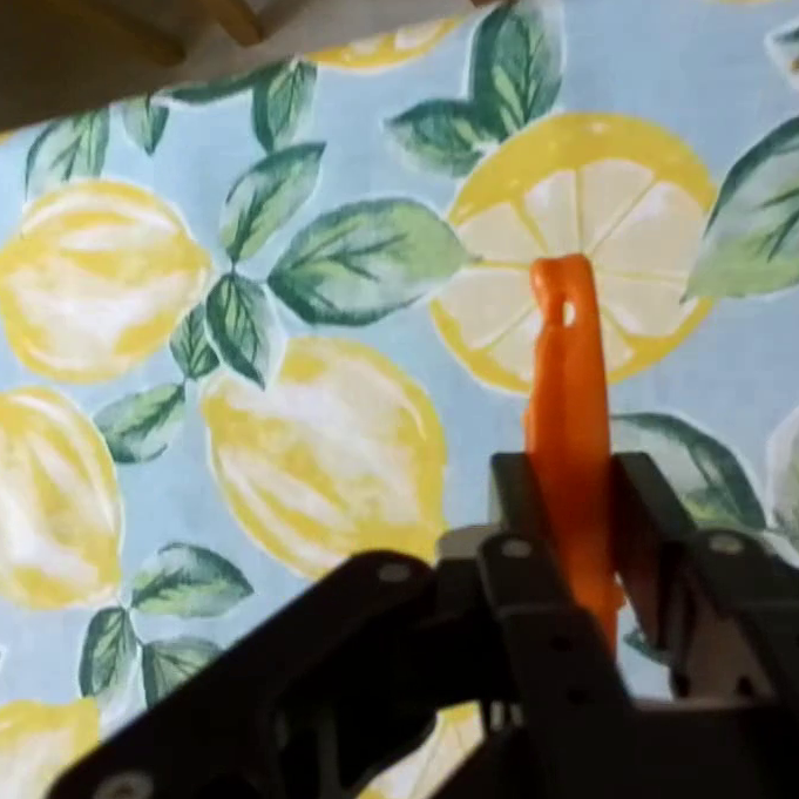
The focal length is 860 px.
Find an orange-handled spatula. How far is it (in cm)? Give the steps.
Location: (569, 422)
Edge pixels: (528, 457), (609, 451)
Size in pixels = √((609 − 528)² + (457 − 451)²) = 81 px
Real size ≈ 1.5 cm
Distance from the camera = focal length × real size / size in pixels = 860 × 1.5 / 81 = 15.9 cm
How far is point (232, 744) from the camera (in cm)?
8.8
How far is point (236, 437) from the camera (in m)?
0.26
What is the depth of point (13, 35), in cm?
136.1
